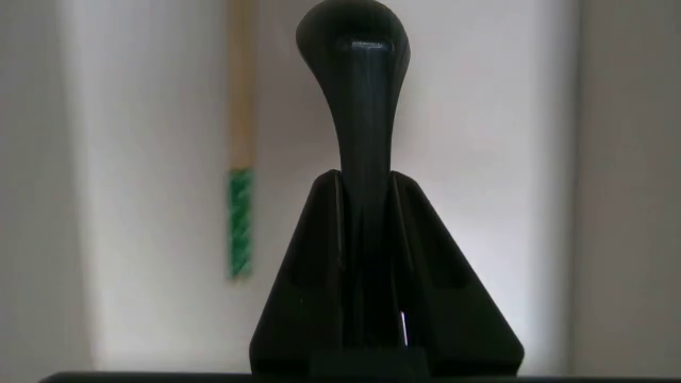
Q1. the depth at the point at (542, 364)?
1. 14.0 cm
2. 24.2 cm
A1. 2

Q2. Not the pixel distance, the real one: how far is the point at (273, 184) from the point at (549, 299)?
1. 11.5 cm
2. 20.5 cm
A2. 2

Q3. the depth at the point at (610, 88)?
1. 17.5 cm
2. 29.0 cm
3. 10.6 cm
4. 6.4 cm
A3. 1

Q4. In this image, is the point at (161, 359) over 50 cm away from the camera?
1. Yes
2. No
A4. 2

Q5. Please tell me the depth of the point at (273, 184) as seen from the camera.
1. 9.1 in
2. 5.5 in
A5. 1

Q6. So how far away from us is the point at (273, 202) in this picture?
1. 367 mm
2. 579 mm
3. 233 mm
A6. 3

